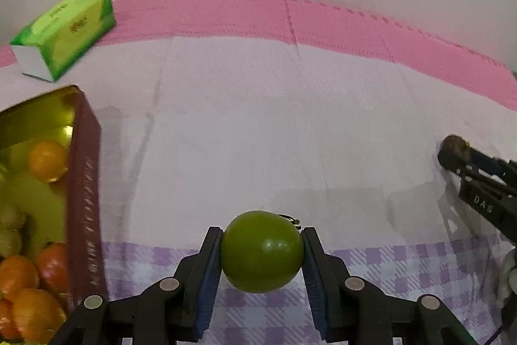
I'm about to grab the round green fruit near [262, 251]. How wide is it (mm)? 33 millimeters
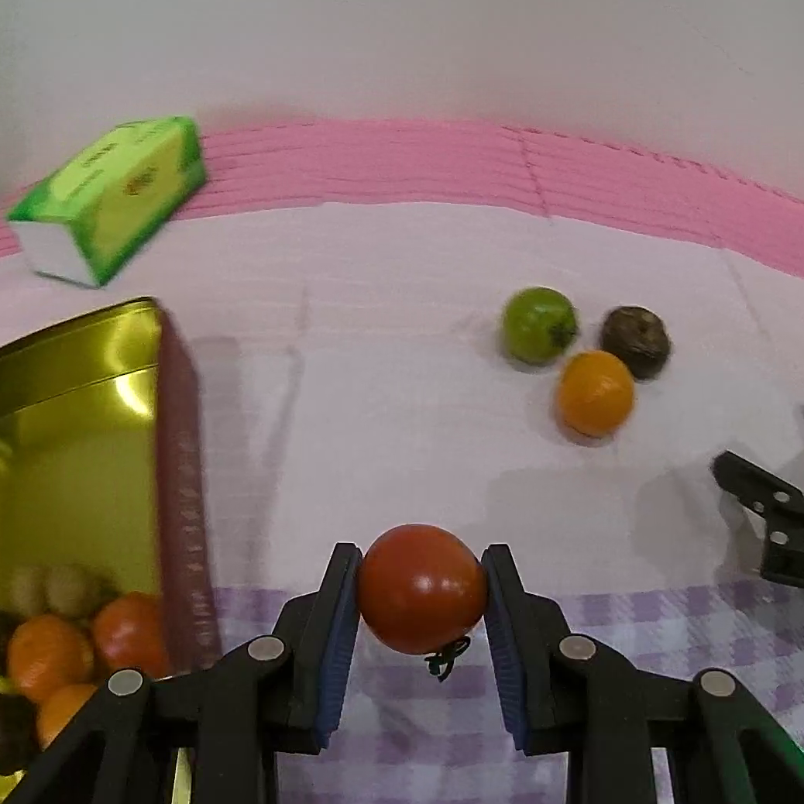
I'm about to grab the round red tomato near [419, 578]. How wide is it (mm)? 30 millimeters
